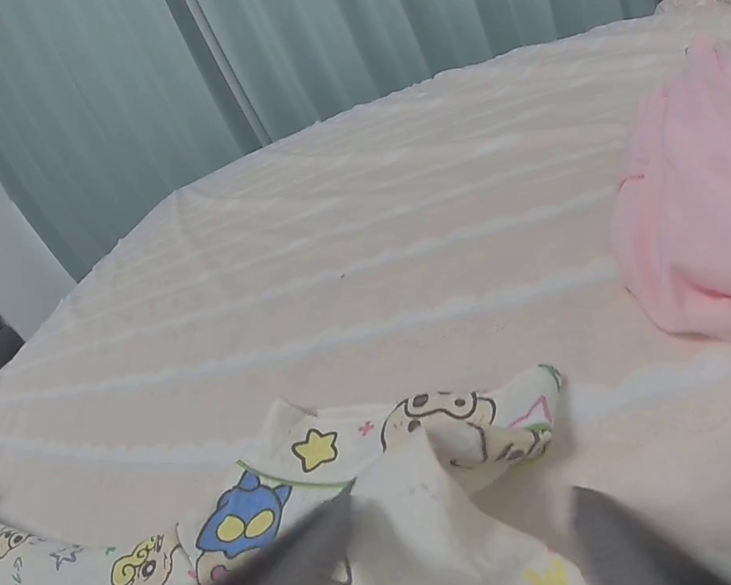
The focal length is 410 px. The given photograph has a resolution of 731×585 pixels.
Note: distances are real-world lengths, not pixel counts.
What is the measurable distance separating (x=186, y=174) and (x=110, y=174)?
0.415m

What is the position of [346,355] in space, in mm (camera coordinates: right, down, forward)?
(-12, 37, 240)

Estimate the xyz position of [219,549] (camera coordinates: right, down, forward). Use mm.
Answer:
(-66, 107, 158)

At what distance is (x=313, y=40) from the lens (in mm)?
1167

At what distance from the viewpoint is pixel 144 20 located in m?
1.218

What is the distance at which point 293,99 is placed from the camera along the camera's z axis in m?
1.302

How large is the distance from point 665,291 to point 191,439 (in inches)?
10.82

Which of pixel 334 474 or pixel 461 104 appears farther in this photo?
pixel 461 104

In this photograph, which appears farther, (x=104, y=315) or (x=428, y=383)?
(x=104, y=315)

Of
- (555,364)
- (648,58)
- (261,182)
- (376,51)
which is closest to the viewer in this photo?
(555,364)

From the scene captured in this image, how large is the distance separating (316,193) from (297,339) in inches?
11.36

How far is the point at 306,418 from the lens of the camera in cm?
19.9

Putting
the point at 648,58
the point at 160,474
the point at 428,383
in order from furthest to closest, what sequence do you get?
the point at 648,58
the point at 160,474
the point at 428,383

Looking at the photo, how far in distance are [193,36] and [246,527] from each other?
152.7cm

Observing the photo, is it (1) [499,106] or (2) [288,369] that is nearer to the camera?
(2) [288,369]

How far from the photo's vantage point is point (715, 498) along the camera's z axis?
0.090 m

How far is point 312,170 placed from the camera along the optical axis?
633 millimetres

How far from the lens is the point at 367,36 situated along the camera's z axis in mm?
1128

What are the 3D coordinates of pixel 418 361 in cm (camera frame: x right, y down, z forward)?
(2.6, 3.5, 20.8)

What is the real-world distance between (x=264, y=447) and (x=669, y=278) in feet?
0.646

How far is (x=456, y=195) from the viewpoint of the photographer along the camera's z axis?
337mm

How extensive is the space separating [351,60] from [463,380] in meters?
1.257

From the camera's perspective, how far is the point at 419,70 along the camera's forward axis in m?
1.154
